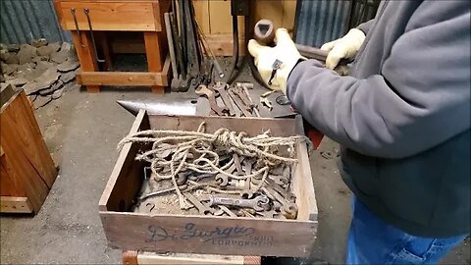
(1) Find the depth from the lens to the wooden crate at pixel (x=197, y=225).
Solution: 1.31 m
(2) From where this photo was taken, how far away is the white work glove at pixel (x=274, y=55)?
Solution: 1.34 m
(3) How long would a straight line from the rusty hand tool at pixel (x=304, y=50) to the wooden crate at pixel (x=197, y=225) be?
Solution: 0.49 m
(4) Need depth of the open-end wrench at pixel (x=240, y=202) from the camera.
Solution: 1.41 m
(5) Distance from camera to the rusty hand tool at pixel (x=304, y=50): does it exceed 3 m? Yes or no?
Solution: no
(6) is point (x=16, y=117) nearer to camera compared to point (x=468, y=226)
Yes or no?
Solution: no
